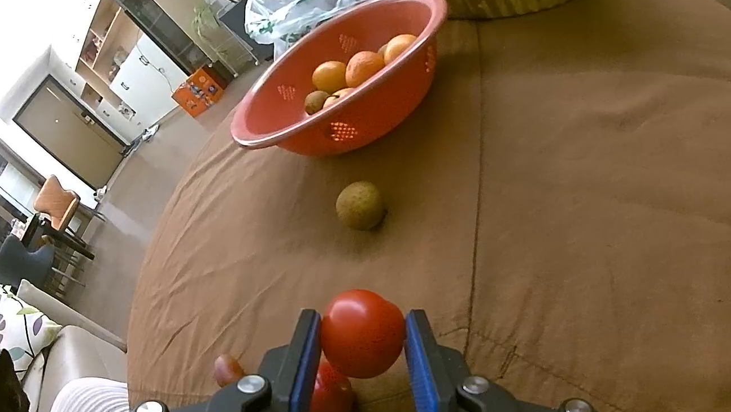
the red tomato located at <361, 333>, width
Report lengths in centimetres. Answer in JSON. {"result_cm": 3.0}
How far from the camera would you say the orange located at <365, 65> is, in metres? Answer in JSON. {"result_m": 0.258}
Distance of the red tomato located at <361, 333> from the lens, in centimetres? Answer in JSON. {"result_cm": 11.1}
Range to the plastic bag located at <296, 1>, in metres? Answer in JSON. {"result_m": 0.301}
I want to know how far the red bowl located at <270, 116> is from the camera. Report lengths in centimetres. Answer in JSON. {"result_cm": 29.2}
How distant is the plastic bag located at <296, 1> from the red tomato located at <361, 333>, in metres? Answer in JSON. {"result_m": 0.340}
